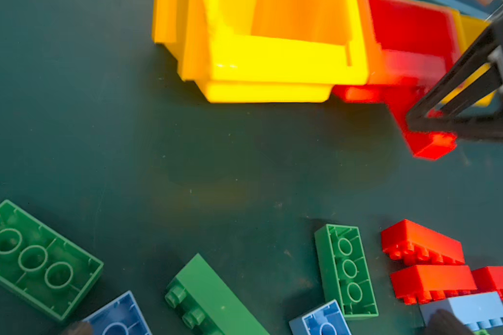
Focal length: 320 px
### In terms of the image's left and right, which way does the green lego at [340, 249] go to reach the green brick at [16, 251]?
Left

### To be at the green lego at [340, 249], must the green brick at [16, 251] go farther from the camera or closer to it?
Farther

